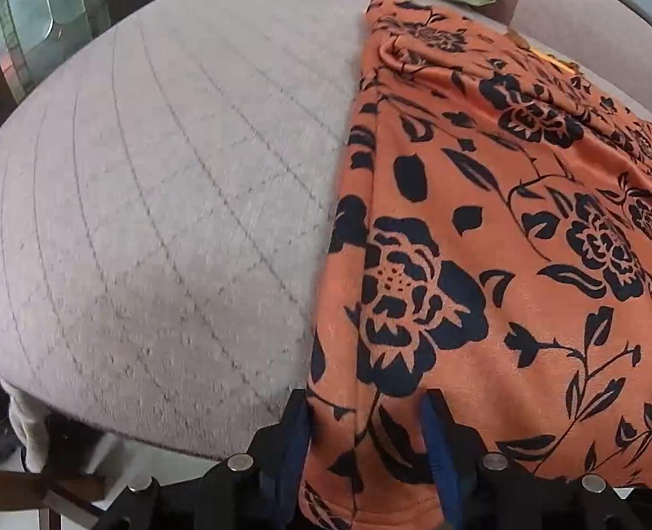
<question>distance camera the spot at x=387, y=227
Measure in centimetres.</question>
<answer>13.2 cm</answer>
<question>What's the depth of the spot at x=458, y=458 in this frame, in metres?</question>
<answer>0.070 m</answer>
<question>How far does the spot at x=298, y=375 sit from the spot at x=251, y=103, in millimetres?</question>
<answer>159 mm</answer>
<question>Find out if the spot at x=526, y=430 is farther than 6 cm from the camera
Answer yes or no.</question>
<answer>yes</answer>
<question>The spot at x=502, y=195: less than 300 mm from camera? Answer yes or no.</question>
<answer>yes</answer>
